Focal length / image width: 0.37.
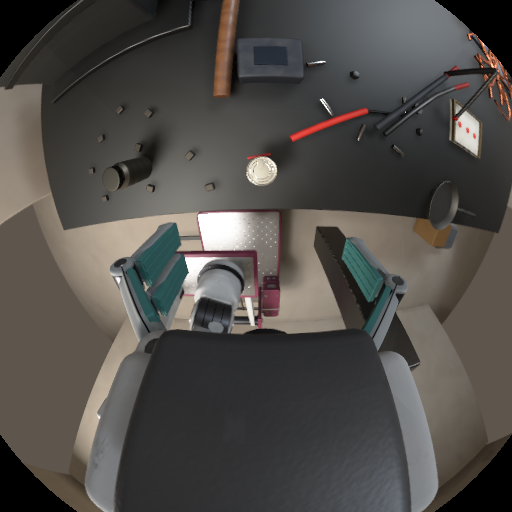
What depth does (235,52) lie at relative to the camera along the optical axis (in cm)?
28.8

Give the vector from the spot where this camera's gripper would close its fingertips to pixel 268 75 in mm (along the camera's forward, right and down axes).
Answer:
(163, 24, -417)

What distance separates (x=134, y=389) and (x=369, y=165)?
2.111 feet

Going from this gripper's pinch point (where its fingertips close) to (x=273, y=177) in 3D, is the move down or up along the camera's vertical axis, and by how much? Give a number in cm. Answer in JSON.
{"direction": "up", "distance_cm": 18.1}

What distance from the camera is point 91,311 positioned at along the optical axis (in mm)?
2288

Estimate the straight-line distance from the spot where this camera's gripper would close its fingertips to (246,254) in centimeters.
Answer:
49.1

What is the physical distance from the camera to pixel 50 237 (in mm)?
1478

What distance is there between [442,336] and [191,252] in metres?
3.036

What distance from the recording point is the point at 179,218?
4.538ft

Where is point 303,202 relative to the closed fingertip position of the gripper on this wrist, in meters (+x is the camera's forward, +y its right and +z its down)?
(0.404, 0.137, -0.155)

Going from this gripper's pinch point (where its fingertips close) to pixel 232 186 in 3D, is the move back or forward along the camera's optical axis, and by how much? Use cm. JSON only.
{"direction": "forward", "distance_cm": 38.3}

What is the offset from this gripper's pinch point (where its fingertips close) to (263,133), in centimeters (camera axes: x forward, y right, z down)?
(29.7, 1.5, -32.2)

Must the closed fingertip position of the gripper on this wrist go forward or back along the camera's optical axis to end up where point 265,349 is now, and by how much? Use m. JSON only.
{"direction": "back", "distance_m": 0.112}

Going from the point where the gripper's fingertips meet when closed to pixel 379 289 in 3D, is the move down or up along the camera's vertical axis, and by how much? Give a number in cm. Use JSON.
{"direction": "down", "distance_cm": 2.6}

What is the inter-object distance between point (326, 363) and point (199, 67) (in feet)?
2.050

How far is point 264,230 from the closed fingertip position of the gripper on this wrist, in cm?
104.7

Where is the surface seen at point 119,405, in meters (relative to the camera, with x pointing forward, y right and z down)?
(0.025, -0.031, 0.034)

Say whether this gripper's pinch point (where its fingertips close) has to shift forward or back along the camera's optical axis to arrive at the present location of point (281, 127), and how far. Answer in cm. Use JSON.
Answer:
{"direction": "forward", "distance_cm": 28.5}

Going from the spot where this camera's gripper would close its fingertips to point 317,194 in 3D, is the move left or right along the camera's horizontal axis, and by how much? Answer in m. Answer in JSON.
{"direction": "right", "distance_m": 0.178}

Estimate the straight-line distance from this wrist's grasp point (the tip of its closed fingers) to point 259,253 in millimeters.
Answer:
1129
